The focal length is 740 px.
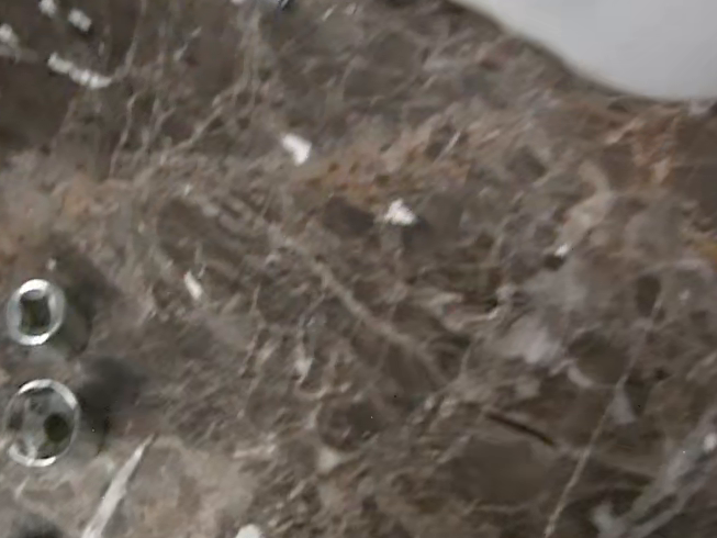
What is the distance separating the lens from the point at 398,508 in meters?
0.162

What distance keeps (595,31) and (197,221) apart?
0.302 ft

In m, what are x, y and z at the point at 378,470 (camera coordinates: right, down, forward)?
(0.004, 0.042, 0.164)

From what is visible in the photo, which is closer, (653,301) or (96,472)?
(96,472)

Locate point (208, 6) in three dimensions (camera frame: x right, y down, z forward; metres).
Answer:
(-0.039, -0.061, 0.191)

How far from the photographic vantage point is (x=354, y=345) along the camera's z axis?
171 mm

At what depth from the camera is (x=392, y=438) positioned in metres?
0.166

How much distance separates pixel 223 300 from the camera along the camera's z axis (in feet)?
0.561

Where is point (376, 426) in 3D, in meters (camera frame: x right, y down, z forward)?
(0.003, 0.033, 0.166)

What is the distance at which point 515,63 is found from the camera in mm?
193

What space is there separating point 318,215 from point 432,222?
26 mm

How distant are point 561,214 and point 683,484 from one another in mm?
61

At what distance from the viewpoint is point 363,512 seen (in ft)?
0.527

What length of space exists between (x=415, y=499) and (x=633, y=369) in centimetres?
5.5

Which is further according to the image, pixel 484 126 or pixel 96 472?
pixel 484 126

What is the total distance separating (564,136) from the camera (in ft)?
0.619

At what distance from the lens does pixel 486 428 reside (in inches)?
6.63

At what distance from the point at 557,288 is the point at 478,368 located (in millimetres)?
25

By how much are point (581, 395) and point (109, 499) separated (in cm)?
10.7

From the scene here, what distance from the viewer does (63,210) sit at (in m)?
0.174
